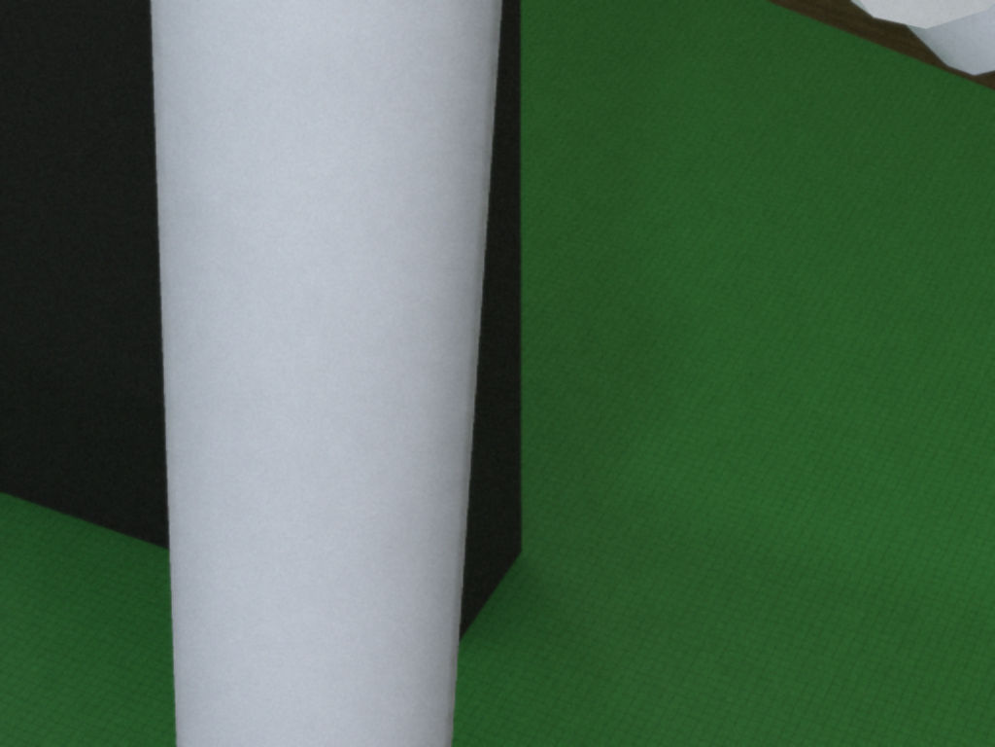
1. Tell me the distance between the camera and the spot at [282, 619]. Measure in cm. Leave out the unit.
45
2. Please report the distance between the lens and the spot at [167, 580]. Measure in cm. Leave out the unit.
237
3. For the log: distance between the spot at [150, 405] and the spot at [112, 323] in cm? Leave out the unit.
10
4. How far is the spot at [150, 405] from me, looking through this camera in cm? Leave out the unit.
228
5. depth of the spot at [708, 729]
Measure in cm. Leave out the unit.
220
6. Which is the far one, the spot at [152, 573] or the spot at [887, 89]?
spot at [887, 89]
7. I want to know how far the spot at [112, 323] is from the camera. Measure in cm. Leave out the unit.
223
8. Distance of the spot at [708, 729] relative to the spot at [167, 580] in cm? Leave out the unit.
60
